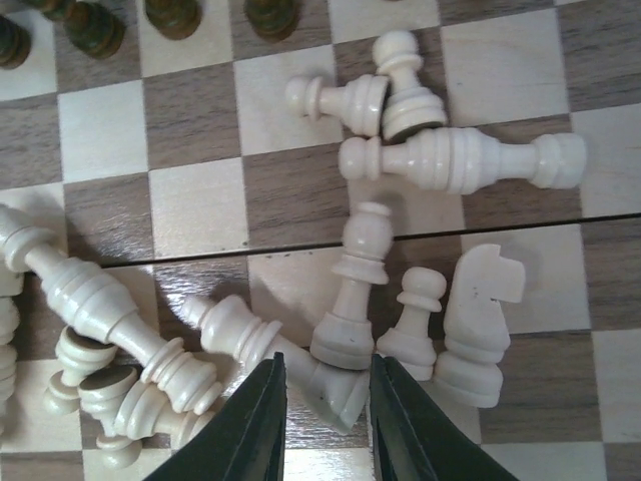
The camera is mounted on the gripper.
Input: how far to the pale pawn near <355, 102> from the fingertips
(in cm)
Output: 6.8cm
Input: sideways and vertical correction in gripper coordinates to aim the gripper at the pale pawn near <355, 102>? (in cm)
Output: 0.6cm to the right and 6.0cm up
